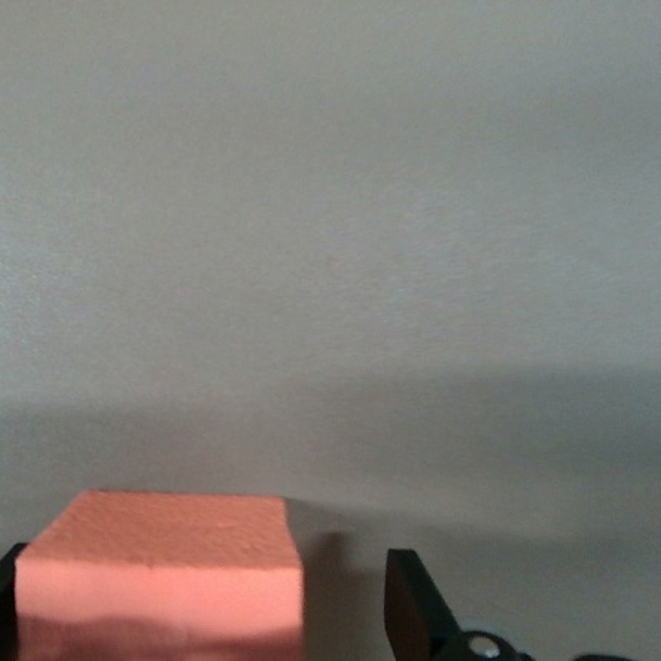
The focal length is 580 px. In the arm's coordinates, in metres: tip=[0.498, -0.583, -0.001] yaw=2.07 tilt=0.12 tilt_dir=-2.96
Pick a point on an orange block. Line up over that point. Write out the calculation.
Orange block: at (161, 597)
Spot straight below the gripper: (217, 581)
Gap right in the image: about -0.010 m
Gap up in the image: about 0.016 m, ignoring height (the point only appears below the landing spot because of the viewpoint)
Image right, in the arm's axes = (cos(yaw), sin(yaw)) = (cos(2.07), sin(2.07)) = (-0.479, 0.878)
Image up, in the arm's axes = (-sin(yaw), cos(yaw)) = (-0.878, -0.479)
Move = gap right * image right + gap up * image up = -0.010 * (-0.479, 0.878) + 0.016 * (-0.878, -0.479) = (-0.009, -0.016) m
Goal = tip + move = (0.498, -0.583) + (-0.009, -0.016) = (0.489, -0.599) m
Distance to move = sqrt((-0.009)^2 + (-0.016)^2) = 0.018 m
Lined up already (within 0.02 m)? 0.018 < 0.02, so yes
